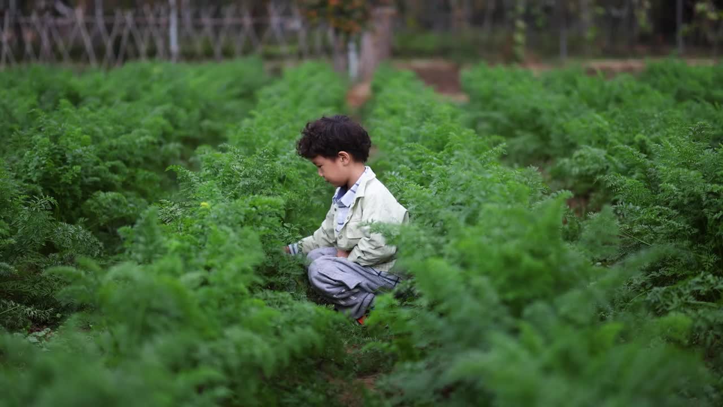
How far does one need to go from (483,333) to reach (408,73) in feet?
40.5

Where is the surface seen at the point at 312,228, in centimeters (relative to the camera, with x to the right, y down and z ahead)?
(-43, 21, 670)

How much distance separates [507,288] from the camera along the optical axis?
12.7ft

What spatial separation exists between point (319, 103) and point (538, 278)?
28.1 feet

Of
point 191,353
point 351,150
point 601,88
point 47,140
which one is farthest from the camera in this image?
point 601,88

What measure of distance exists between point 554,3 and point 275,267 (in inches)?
817

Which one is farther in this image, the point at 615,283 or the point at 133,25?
the point at 133,25

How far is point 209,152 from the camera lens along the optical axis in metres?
6.78

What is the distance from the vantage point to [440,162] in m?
6.43

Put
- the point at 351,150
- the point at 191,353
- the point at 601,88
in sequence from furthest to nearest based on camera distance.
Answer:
the point at 601,88 → the point at 351,150 → the point at 191,353

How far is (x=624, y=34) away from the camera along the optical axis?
75.7ft

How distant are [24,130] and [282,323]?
5.22 metres

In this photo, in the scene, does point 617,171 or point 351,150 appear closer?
point 351,150

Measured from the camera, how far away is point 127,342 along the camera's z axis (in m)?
3.70

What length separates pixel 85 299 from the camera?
433 cm

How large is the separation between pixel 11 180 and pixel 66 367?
3.64 metres

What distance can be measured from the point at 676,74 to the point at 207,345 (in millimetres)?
11947

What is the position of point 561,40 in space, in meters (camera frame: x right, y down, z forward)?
(6.20, -5.02, 23.83)

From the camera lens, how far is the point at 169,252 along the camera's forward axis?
14.4 feet

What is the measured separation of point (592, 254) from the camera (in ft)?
14.6

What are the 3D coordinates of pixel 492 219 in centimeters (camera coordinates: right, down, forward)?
(73, 9, 429)

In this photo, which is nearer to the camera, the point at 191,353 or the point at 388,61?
the point at 191,353

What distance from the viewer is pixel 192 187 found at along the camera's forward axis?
6191mm
